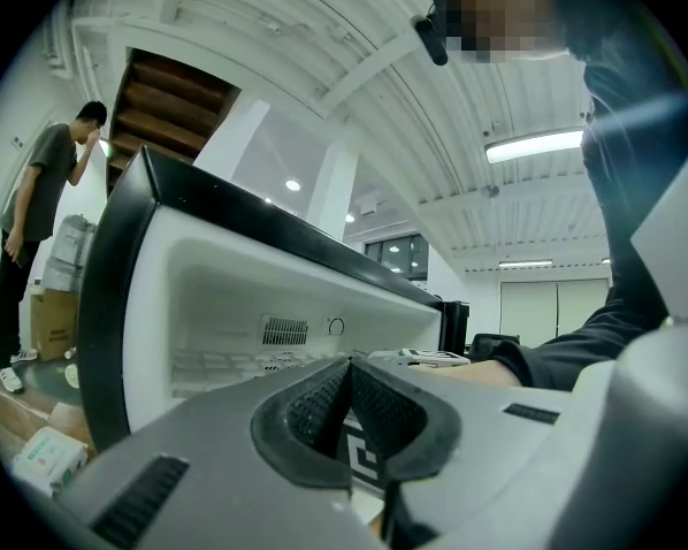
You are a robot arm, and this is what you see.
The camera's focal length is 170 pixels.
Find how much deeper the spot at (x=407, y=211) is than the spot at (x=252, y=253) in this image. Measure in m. 2.289 m
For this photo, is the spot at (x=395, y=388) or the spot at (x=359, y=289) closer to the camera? The spot at (x=395, y=388)
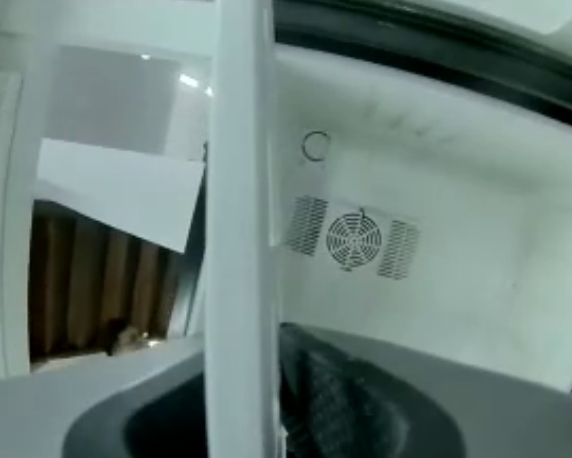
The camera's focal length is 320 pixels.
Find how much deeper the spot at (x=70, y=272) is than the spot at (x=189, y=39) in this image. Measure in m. 1.178 m
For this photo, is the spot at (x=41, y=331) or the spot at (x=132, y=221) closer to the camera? The spot at (x=132, y=221)
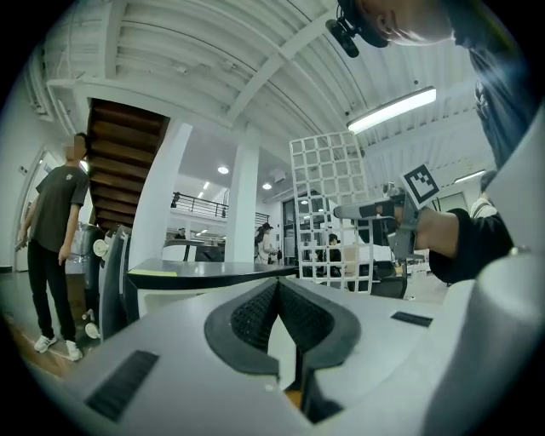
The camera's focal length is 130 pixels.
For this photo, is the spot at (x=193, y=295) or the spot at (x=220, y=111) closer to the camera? The spot at (x=193, y=295)
